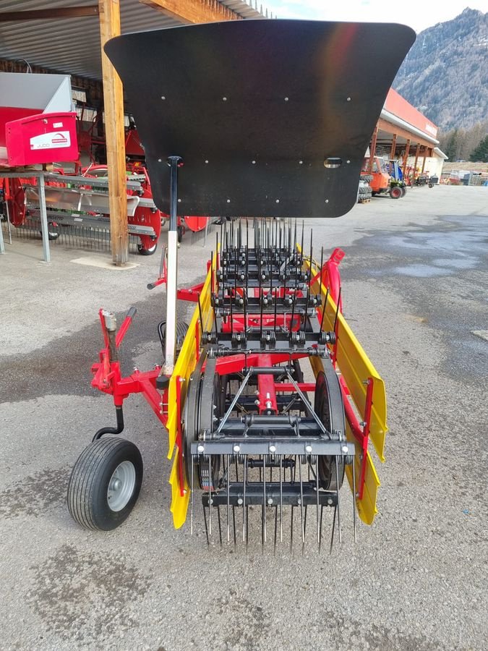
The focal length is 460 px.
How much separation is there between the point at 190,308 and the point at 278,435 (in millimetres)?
3832

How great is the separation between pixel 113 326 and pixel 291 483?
1.18m

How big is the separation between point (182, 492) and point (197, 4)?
8.28 m

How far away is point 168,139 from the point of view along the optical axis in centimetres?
237

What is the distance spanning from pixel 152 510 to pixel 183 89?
208cm

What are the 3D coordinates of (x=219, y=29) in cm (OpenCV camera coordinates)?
(-9, -112, 173)

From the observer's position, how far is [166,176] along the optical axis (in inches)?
102

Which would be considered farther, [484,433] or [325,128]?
[484,433]

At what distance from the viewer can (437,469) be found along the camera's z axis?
284 cm

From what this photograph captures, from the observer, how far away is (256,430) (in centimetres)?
209

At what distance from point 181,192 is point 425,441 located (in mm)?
2275

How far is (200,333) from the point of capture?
8.72ft

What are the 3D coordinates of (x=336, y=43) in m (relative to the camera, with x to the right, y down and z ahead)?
(0.35, -1.07, 1.74)

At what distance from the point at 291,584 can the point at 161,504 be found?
82cm

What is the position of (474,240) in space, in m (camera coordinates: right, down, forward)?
(6.04, -2.23, 12.04)

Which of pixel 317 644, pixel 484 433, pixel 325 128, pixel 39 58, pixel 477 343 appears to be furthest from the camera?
pixel 39 58

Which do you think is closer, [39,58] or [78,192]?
[78,192]

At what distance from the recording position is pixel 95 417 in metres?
3.30

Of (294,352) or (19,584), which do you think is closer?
(19,584)

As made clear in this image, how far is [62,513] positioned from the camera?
2416 mm

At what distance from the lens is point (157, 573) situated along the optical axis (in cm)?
207

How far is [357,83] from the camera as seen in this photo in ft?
6.33

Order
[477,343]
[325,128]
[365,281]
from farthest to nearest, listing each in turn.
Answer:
[365,281] → [477,343] → [325,128]
